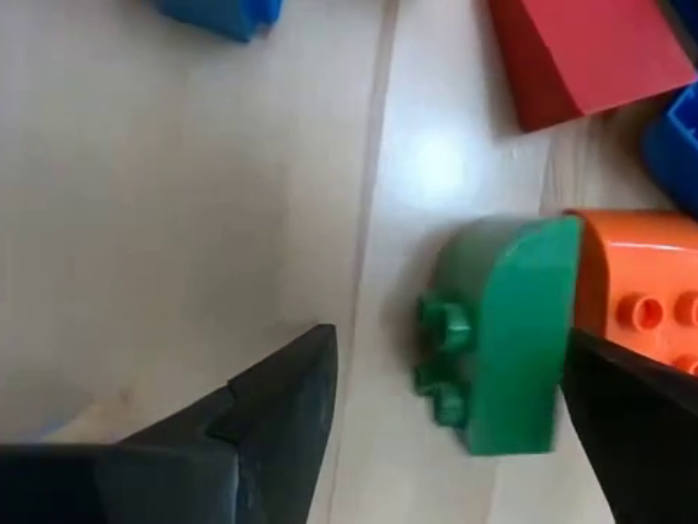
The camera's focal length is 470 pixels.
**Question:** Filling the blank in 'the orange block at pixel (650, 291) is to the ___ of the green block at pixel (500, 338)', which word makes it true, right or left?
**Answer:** right

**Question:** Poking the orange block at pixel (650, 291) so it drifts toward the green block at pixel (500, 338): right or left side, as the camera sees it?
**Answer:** right

